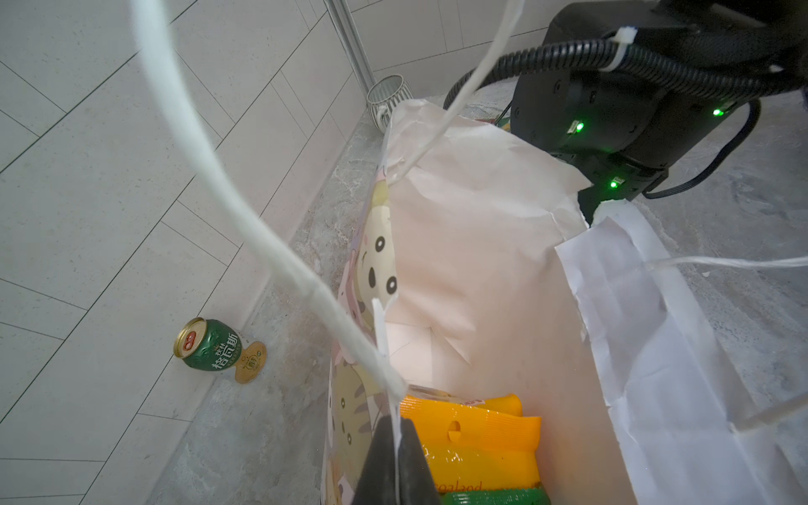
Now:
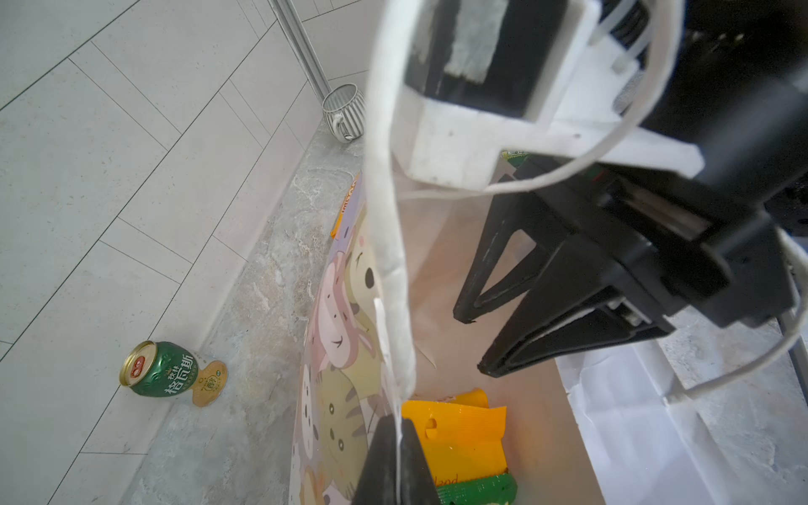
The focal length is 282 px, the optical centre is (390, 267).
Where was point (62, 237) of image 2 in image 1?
[131, 216]
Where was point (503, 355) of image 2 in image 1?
moved
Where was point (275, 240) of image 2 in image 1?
[315, 229]
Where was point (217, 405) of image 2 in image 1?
[256, 383]
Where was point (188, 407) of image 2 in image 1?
[230, 382]
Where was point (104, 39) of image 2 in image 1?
[172, 32]
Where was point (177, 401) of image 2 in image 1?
[221, 376]
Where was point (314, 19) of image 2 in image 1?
[362, 9]
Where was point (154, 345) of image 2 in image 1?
[204, 322]
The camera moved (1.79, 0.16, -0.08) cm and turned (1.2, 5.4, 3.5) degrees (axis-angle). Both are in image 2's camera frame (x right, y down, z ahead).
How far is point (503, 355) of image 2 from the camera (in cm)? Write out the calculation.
Match in image 1: it moved, so can't triangulate
Estimated depth ≈ 13.4 cm
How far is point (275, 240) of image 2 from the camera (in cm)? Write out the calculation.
Match in image 1: (315, 229)
Lens distortion: small
Corrected for the turn = (315, 229) rotated by (-1.2, -5.4, -3.5) degrees = (284, 240)
Shift in x = 284 − 275 = 9 px, too small to triangulate
Estimated depth ≈ 56.2 cm
